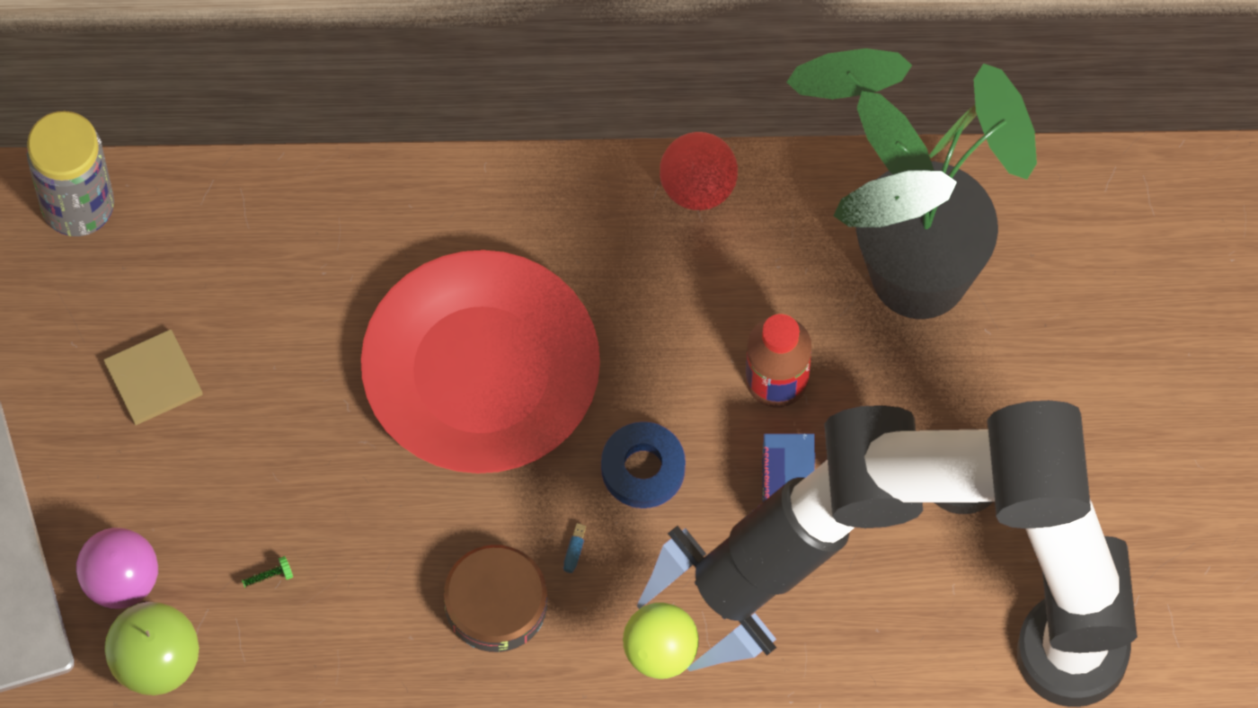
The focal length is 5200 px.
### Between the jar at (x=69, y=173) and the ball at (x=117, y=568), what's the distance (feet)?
1.1 feet

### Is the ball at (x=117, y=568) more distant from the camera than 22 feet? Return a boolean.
False

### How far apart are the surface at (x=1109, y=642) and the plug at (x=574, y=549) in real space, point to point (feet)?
1.5 feet

